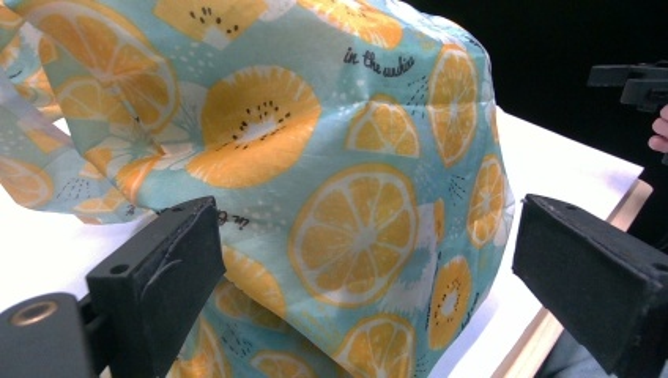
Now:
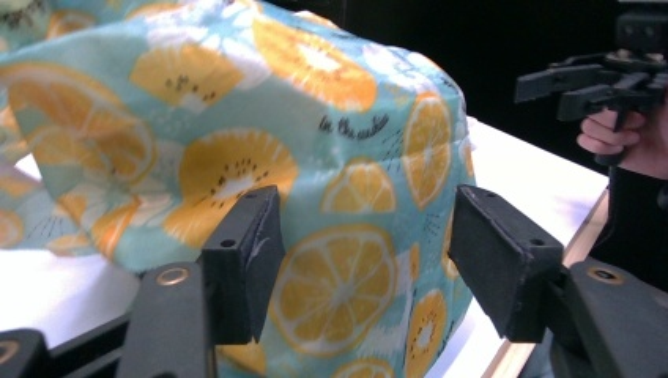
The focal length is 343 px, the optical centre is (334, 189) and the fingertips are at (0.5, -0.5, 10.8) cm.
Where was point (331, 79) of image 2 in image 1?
[355, 15]
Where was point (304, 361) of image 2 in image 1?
[326, 310]
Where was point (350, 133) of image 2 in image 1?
[376, 67]
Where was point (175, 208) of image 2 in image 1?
[198, 155]
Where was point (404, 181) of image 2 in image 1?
[428, 130]
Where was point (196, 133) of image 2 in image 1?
[219, 73]
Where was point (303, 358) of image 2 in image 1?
[324, 307]
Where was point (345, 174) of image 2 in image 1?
[370, 108]
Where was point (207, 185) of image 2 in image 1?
[229, 130]
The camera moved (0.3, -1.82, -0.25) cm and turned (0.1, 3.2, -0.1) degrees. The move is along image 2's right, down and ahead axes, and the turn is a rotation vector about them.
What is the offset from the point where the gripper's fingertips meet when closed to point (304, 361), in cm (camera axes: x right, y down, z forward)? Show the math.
Same point in image 1: (326, 310)
Lens distortion: small
Without the rotation = (326, 310) rotated by (-0.1, -3.2, 0.1) degrees = (307, 311)
Disparity in y = 311 - 361 = -50 px
Pixels from centre = 311 - 189 = 122 px
Depth = (focal length * move down - pixels from centre * move ahead) / disparity = (343 * (-1.82) - 122 * (-0.25)) / (-50) = (-624.26 - (-30.5)) / (-50) = -593.76 / (-50) = 11.9 cm
Right of the camera = (x - centre x) * depth / focal length = (304 - 334) * 11.9 / 343 = -1.0 cm
Down from the camera = (y - centre y) * depth / focal length = (361 - 189) * 11.9 / 343 = 6.0 cm
Offset = (right, down, depth) - fingertips = (-1.0, 6.0, 11.9) - (0.5, -0.5, 10.8) = (-1.5, 6.5, 1.1) cm
Between the fingers? no
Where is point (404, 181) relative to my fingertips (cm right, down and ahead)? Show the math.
Same point in image 1: (428, 130)
Lens distortion: small
Without the rotation = (428, 130) rotated by (-0.1, -3.2, 0.1) degrees = (408, 132)
Disparity in y = 132 - 181 = -49 px
Pixels from centre = 132 - 189 = -57 px
Depth = (focal length * move down - pixels from centre * move ahead) / disparity = (343 * (-1.82) - (-57) * (-0.25)) / (-49) = (-624.26 - 14.25) / (-49) = -638.51 / (-49) = 13.0 cm
Right of the camera = (x - centre x) * depth / focal length = (404 - 334) * 13.0 / 343 = 2.7 cm
Down from the camera = (y - centre y) * depth / focal length = (181 - 189) * 13.0 / 343 = -0.3 cm
Offset = (right, down, depth) - fingertips = (2.7, -0.3, 13.0) - (0.5, -0.5, 10.8) = (2.2, 0.2, 2.2) cm
Between the fingers? no
